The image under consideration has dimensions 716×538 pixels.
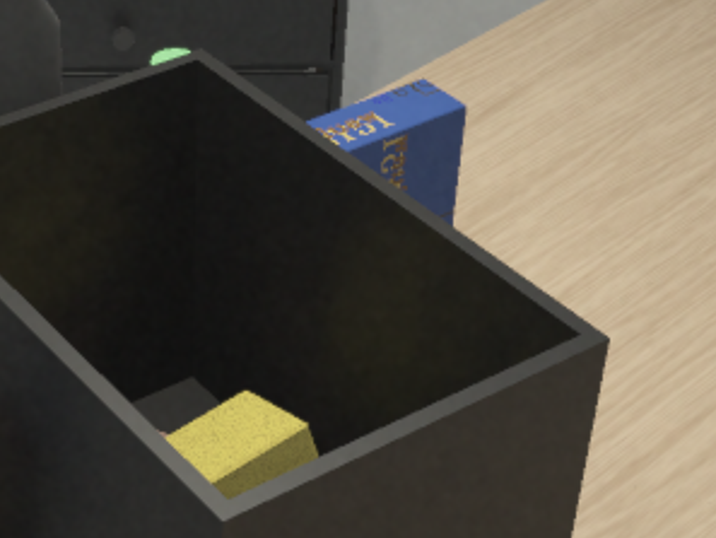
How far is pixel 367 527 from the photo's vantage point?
741 millimetres

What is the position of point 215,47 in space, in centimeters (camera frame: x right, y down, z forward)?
(-16.9, -26.5, 216.7)

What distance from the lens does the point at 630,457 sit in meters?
1.059

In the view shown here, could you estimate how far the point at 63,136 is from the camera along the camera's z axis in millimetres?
923

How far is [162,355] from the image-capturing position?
1.057m

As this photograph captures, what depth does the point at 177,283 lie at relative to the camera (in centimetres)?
103.4

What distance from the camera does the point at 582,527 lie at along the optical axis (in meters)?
1.009

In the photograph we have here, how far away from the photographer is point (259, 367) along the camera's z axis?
101.5cm

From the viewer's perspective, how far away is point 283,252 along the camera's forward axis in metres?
0.953

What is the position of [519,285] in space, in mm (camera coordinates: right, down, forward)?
(70, 7, 811)

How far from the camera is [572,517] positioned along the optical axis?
0.843 meters
